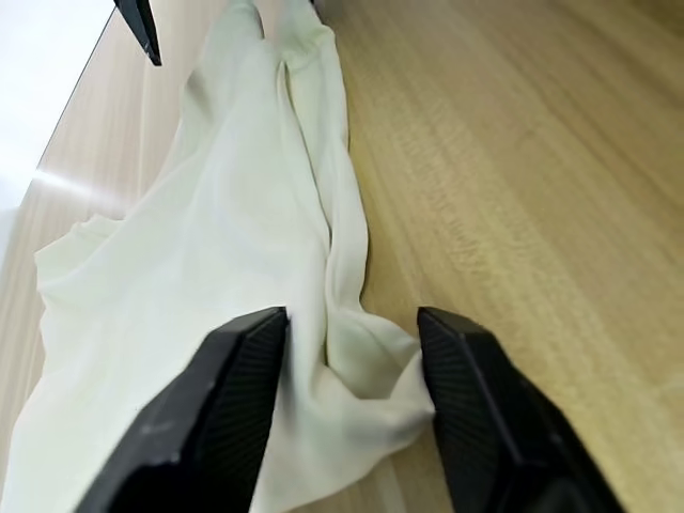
- Depth reading at the point at (364, 436)? (in cm) A rough figure will do.
- Close to 8 cm.
- Which is farther away in this picture, the point at (310, 89) or the point at (80, 294)?
- That's the point at (80, 294).
- how far apart the point at (364, 436) and the point at (80, 294)
(in cm) A rough figure will do.
- Estimated: 22 cm.
- what is distance of the point at (401, 311) to the camera
(in cm) A rough figure will do.
- Roughly 10 cm.
- I need to know if the point at (637, 342) is closer than 20 cm to the camera. Return a boolean.
- true
